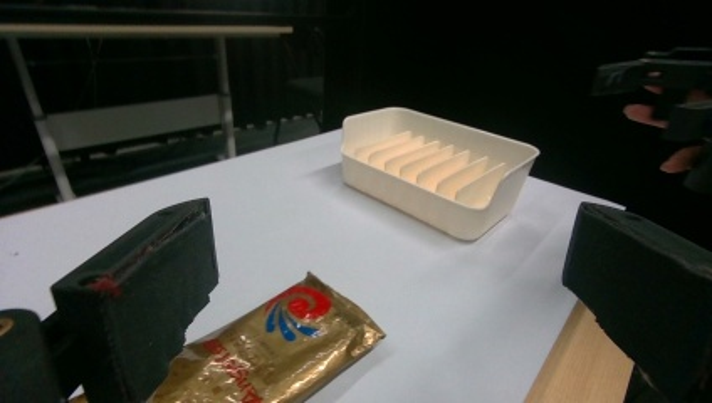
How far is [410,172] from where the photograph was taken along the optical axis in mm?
459

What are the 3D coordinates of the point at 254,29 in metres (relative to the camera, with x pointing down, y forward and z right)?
(-0.616, 1.294, -0.363)

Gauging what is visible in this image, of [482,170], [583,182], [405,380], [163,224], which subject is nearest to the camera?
[163,224]

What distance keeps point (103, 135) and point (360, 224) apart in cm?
162.7

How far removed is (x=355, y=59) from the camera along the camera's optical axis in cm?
147.9

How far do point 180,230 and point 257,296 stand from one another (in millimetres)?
271

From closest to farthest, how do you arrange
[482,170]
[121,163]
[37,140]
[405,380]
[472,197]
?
[405,380], [472,197], [482,170], [37,140], [121,163]

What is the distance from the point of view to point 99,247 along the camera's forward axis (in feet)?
1.205

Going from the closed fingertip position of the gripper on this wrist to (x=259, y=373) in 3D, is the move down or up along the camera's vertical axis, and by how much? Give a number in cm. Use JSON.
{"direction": "down", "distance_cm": 10.3}

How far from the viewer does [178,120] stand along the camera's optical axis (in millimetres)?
1781

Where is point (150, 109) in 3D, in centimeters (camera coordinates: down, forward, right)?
(-42.4, 166.9, -94.8)

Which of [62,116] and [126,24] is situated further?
[62,116]

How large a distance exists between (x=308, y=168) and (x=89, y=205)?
0.936ft

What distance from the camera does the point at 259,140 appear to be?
2473mm

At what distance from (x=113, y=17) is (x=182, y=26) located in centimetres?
18.7

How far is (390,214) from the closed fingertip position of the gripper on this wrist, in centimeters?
35.7

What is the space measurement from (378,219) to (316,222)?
3.06 inches

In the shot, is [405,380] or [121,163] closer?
[405,380]

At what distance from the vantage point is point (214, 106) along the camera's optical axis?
1.881 meters

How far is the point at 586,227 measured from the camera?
8.4 centimetres

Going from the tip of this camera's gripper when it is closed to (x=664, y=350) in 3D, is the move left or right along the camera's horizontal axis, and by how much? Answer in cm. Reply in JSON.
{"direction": "right", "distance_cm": 4.6}

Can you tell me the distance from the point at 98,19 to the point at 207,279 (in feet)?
4.182

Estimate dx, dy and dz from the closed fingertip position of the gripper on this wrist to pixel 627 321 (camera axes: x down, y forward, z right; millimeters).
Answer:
(17, -41, 45)

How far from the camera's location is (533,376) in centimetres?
27.4

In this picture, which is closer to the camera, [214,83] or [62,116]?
[62,116]

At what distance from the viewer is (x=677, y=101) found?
12.06 inches

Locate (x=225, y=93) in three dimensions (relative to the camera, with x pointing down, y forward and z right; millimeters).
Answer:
(-556, 1856, -665)
